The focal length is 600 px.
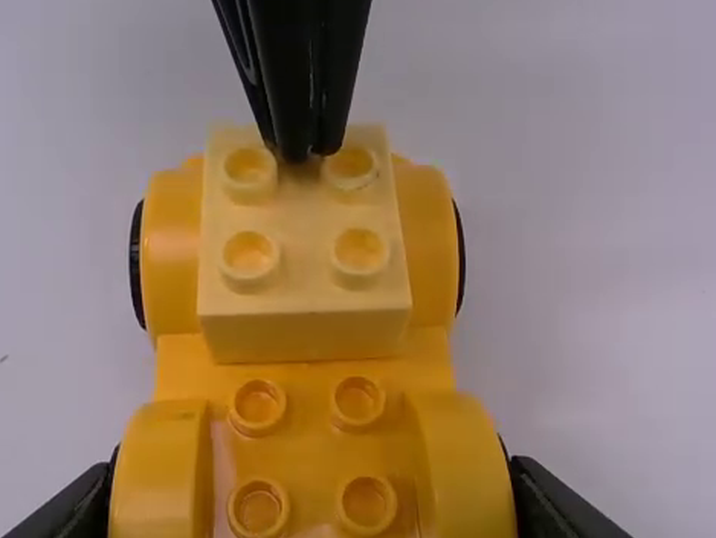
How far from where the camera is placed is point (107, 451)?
0.110 m

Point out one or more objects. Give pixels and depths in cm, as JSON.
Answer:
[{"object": "block", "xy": [303, 335], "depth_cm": 9.2}]

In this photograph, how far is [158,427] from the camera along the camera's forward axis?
0.086 m

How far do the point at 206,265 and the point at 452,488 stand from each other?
0.047 metres

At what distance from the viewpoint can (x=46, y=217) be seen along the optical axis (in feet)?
0.448

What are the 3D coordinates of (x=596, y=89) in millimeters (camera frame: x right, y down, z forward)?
(68, -51, 177)

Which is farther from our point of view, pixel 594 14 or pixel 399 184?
pixel 594 14

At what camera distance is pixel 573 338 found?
0.436 feet

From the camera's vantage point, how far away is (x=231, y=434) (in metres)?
0.092

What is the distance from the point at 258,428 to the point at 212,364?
0.050ft

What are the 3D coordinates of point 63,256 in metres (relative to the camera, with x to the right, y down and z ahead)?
(-0.067, -0.003, 0.131)

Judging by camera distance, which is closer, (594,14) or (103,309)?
(103,309)

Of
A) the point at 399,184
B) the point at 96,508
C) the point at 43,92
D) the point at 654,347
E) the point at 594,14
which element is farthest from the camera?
the point at 594,14

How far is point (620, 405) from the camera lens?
12.6cm

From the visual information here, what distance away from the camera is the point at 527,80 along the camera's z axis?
0.578ft

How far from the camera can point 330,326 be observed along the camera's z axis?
9.1 cm

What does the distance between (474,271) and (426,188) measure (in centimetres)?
3.6

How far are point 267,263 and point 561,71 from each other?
13.1cm
